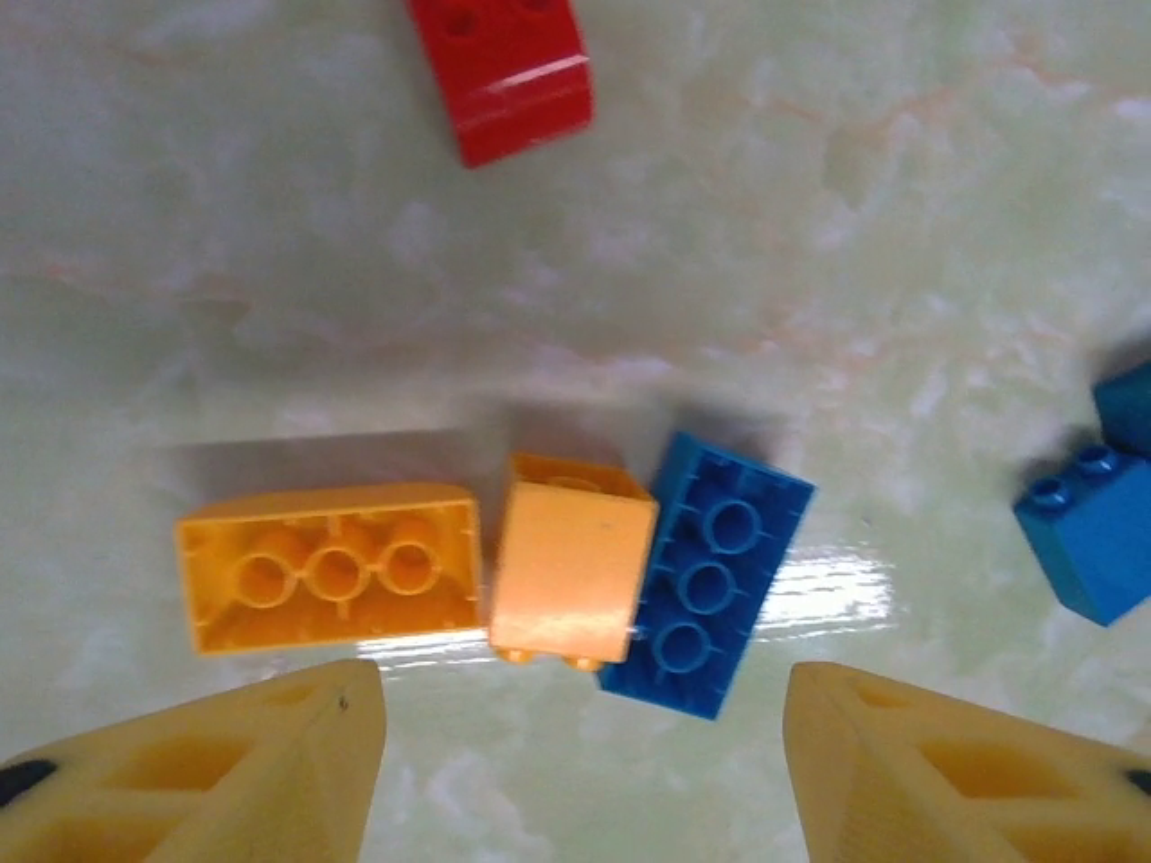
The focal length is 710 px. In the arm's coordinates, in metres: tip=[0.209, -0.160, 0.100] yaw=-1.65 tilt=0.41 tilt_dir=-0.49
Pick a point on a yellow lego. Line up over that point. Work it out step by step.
Yellow lego: at (373, 561)
Going straight down, the gripper lands at: (540, 533)
Error right in the image ~ -0.036 m
Error up in the image ~ -0.009 m
Image right, in the arm's axes = (cos(yaw), sin(yaw)) = (cos(-1.65), sin(-1.65)) = (-0.079, -0.997)
Image up, in the arm's axes = (-sin(yaw), cos(yaw)) = (0.997, -0.079)
Move = error right * image right + error up * image up = -0.036 * (-0.079, -0.997) + (-0.009) * (0.997, -0.079) = (-0.006, 0.037) m
Target = tip + move = (0.209, -0.160) + (-0.006, 0.037) = (0.203, -0.123) m
Distance to move = sqrt((-0.006)**2 + 0.037**2) = 0.037 m
Lined up to begin with (within 0.02 m)? 0.037 >= 0.02, so no
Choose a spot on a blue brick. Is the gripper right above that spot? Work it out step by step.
Blue brick: at (729, 511)
Going straight down, the gripper lands at: (540, 533)
Error right in the image ~ 0.048 m
Error up in the image ~ 0.000 m
Image right, in the arm's axes = (cos(yaw), sin(yaw)) = (cos(-1.65), sin(-1.65)) = (-0.079, -0.997)
Image up, in the arm's axes = (-sin(yaw), cos(yaw)) = (0.997, -0.079)
Move = error right * image right + error up * image up = 0.048 * (-0.079, -0.997) + 0.000 * (0.997, -0.079) = (-0.004, -0.048) m
Target = tip + move = (0.209, -0.160) + (-0.004, -0.048) = (0.205, -0.208) m
Distance to move = sqrt((-0.004)**2 + (-0.048)**2) = 0.048 m
Lined up (within 0.02 m)? 0.048 >= 0.02, so no
